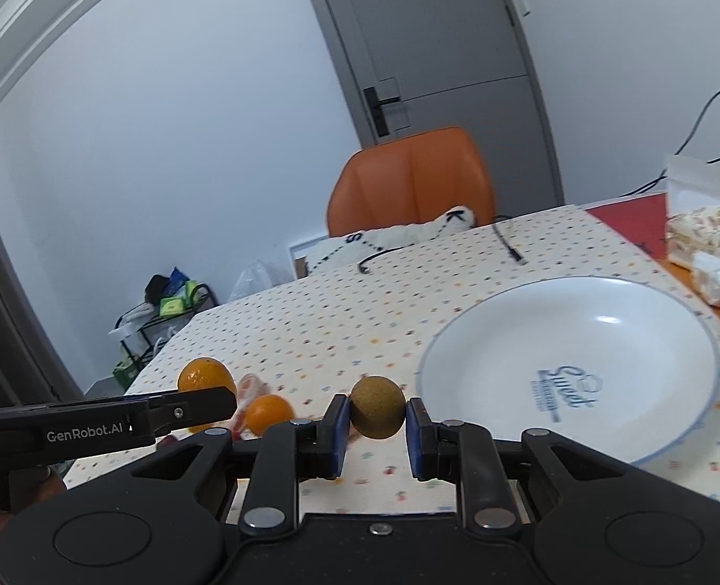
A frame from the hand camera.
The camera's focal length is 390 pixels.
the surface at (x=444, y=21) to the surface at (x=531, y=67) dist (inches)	17.8
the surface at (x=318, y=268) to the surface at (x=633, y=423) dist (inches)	35.5
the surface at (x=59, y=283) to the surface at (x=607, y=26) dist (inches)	124.7
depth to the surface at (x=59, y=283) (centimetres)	211.6
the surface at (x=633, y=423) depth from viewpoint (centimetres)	19.0
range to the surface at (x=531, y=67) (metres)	1.488
